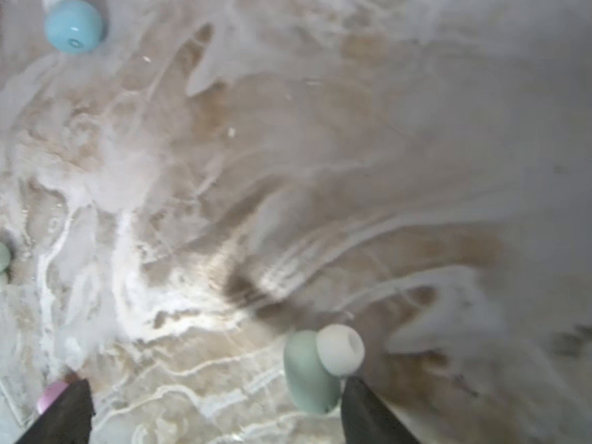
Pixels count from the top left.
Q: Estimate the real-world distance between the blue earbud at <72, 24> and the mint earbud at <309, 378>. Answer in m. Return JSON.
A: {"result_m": 0.130}
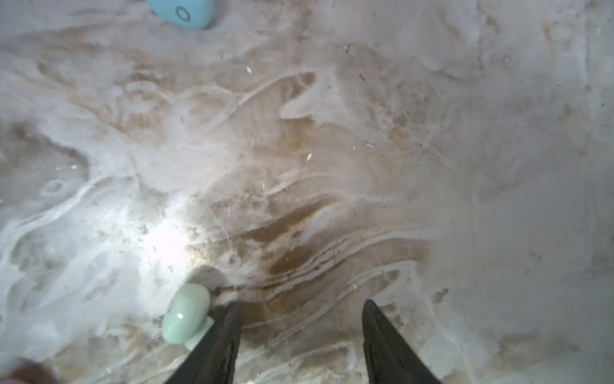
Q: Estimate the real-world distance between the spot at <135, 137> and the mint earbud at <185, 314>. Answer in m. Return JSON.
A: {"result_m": 0.068}
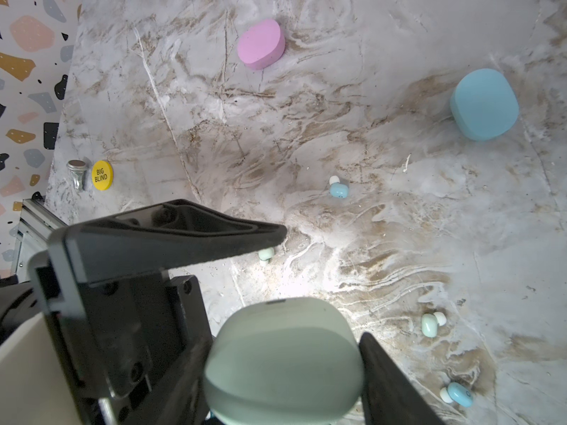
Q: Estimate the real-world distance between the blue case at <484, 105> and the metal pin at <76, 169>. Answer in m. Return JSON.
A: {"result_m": 0.599}
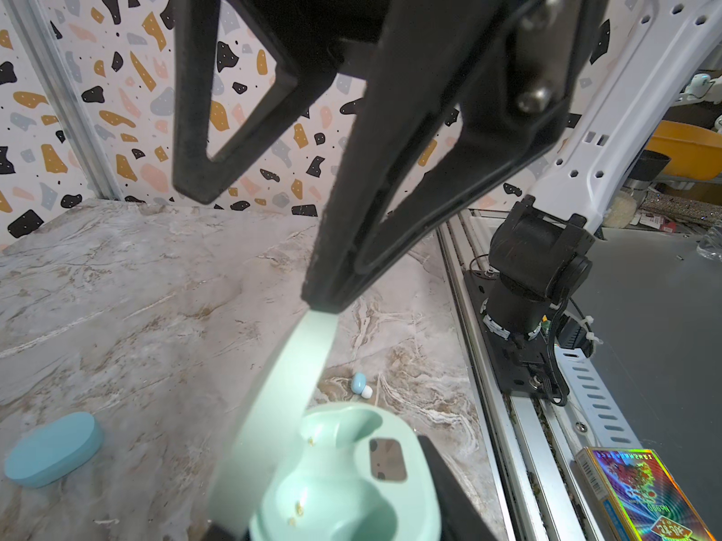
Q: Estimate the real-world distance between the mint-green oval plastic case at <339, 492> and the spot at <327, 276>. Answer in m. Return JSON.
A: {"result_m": 0.044}
